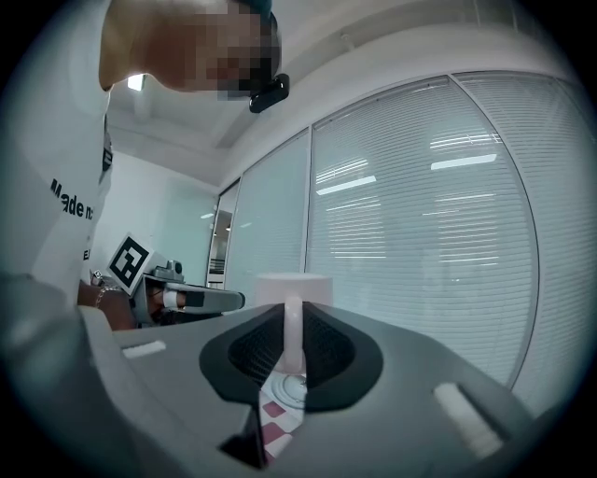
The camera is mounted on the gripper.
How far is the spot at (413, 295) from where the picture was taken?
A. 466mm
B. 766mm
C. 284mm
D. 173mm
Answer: A. 466mm
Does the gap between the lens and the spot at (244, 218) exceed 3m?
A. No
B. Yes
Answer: A. No
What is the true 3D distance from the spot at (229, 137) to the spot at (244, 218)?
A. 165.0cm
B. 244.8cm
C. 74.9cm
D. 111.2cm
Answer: B. 244.8cm
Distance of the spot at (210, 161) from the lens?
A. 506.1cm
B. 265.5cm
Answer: B. 265.5cm
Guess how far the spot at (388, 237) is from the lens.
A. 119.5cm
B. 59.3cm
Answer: B. 59.3cm
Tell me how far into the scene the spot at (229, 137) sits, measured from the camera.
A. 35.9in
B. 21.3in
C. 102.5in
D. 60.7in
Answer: C. 102.5in
